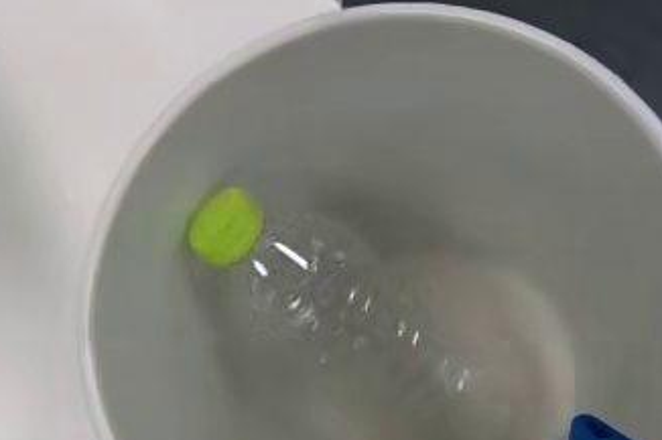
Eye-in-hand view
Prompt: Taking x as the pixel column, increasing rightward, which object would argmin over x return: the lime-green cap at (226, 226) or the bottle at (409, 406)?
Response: The lime-green cap

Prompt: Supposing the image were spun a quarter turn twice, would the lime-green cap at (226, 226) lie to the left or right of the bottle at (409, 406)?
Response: Right

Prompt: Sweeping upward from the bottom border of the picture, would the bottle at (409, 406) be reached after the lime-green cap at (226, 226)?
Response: No

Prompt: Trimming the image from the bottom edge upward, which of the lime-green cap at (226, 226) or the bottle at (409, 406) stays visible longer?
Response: The lime-green cap

